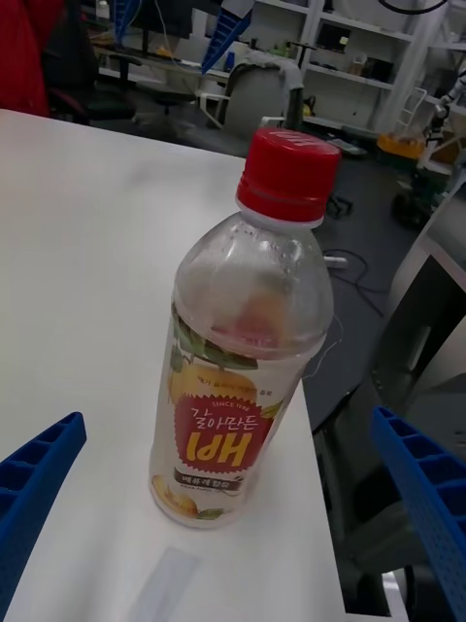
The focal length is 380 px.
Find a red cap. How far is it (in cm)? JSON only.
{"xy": [290, 176], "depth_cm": 11.7}
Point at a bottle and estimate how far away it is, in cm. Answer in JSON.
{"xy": [245, 314], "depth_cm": 13.4}
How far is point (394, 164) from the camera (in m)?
4.87
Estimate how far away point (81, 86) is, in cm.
244.8
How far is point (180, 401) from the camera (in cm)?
16.9
